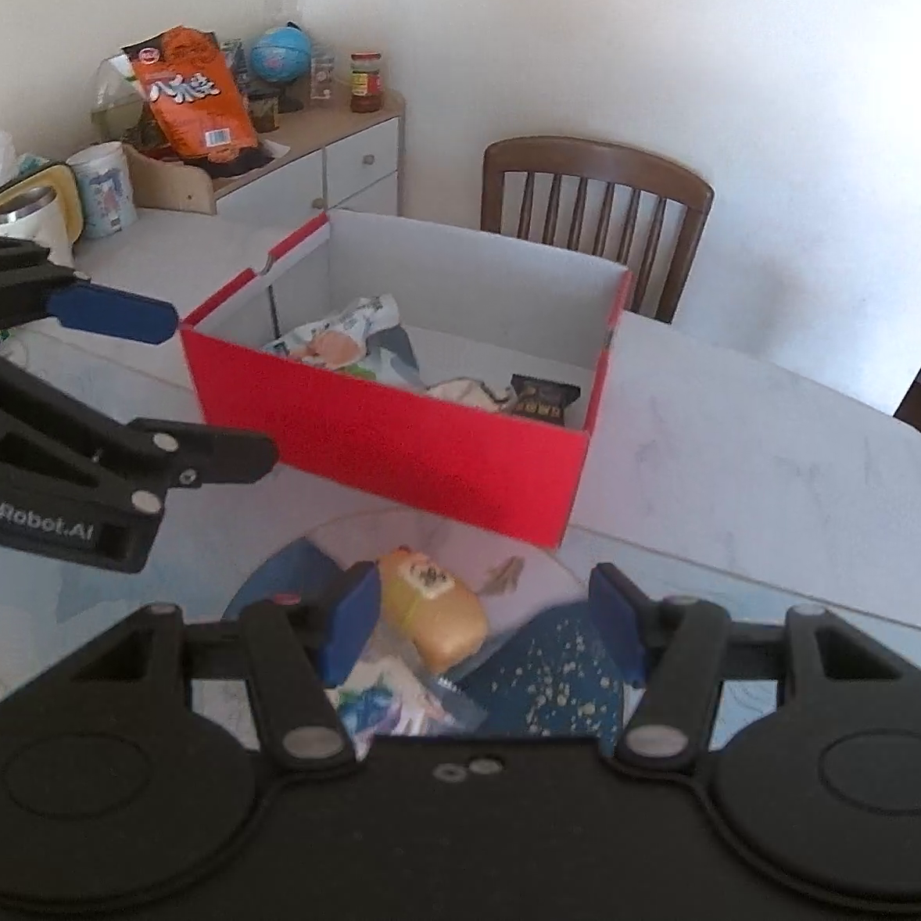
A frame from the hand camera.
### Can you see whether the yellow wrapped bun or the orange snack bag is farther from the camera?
orange snack bag

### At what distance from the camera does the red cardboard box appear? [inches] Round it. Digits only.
14

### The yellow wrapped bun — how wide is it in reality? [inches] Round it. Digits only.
2

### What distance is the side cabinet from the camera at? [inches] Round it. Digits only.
35

